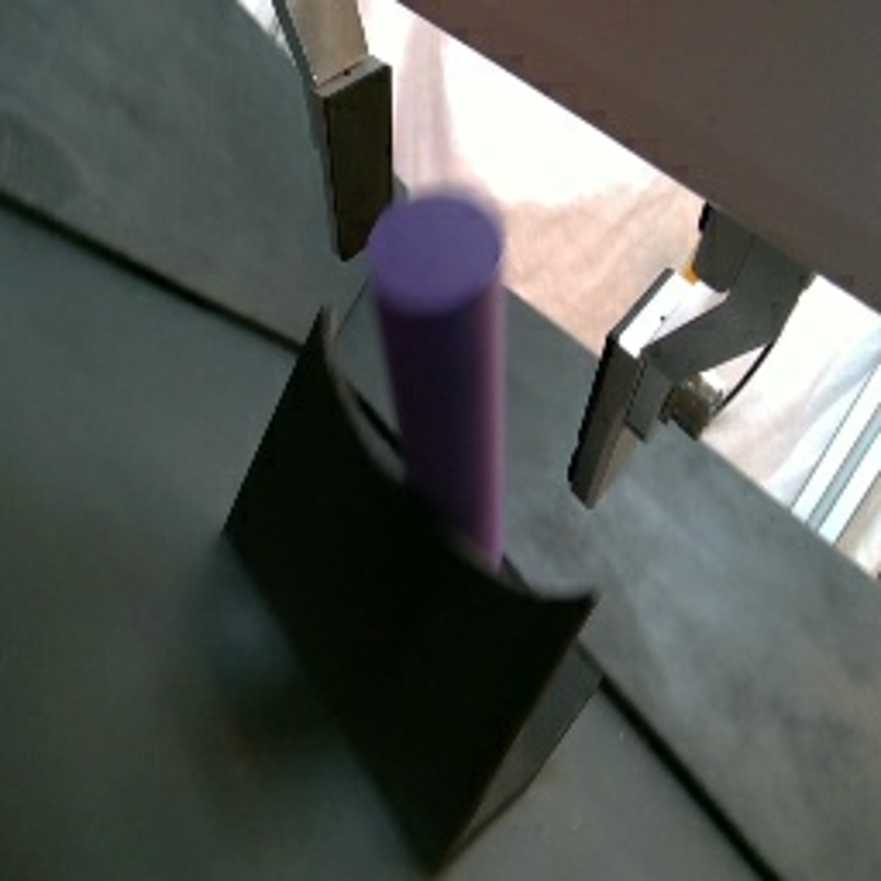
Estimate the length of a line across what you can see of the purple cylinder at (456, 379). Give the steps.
Real size ≈ 2.9 cm
Edge pixels: (394, 384), (504, 377)
Size in the image = √((504 - 394)² + (384 - 377)²) = 110 px
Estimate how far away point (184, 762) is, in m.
0.125
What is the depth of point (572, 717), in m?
0.218
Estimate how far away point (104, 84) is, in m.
0.338
